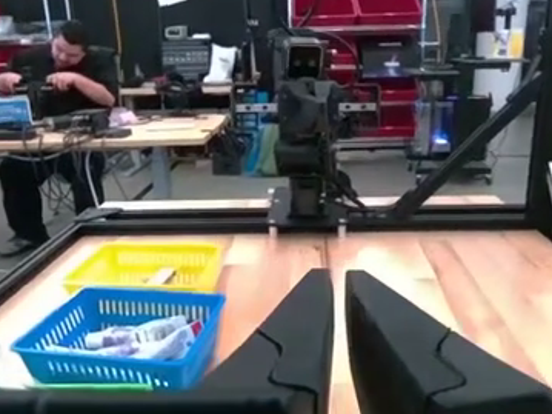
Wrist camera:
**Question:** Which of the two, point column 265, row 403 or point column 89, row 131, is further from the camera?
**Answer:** point column 89, row 131

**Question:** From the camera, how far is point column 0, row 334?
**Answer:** 0.54m

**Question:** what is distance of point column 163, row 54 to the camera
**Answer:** 4.05m

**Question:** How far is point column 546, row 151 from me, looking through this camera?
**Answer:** 0.72m

